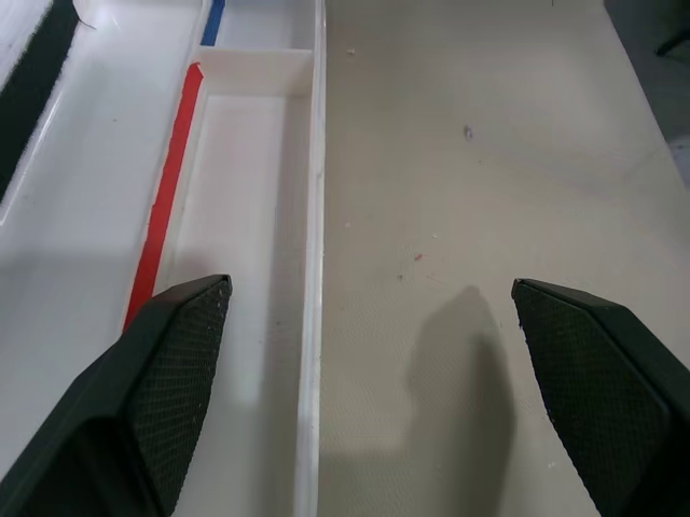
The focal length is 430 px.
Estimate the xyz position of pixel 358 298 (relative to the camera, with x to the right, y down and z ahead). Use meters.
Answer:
(0.004, 0.010, 0.112)

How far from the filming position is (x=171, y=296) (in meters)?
0.08

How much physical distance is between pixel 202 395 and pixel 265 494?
27 millimetres

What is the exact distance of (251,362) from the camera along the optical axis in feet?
0.33

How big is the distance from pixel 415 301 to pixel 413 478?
4.3 cm

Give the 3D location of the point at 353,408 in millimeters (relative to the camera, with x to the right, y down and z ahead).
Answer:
(2, 35, 100)

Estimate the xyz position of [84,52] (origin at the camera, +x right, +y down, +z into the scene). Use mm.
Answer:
(-83, -66, 132)

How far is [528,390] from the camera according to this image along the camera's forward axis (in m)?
0.10

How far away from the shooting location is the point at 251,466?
9.1cm

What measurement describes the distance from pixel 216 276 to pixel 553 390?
74mm

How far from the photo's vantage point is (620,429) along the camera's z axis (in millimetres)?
65

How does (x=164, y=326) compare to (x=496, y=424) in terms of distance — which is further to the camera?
(x=496, y=424)

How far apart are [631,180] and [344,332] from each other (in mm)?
109

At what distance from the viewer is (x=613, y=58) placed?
0.16m

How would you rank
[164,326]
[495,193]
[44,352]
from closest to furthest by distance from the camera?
[164,326] < [44,352] < [495,193]

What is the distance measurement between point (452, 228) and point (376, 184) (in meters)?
0.03

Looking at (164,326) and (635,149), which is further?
(635,149)

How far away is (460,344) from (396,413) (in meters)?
0.02

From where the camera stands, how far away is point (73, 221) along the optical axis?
0.354 feet

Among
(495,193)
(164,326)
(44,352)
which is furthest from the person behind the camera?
(495,193)

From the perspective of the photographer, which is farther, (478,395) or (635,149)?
(635,149)

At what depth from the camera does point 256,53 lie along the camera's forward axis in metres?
0.12

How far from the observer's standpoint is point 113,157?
118mm
